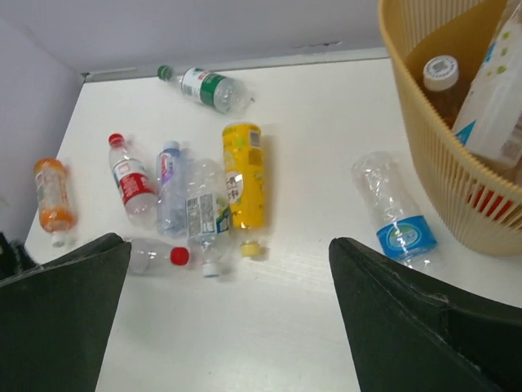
<question>If the white-labelled bottle at x=170, y=159 were shoved to the left across the picture, would it head toward the middle or the edge?
a. the edge
b. the middle</question>
<answer>a. the edge</answer>
<question>A crop window starts centred on the image; to move it farther from the white-labelled bottle at x=170, y=159, should it slide right or left?
a. left
b. right</question>
<answer>b. right</answer>
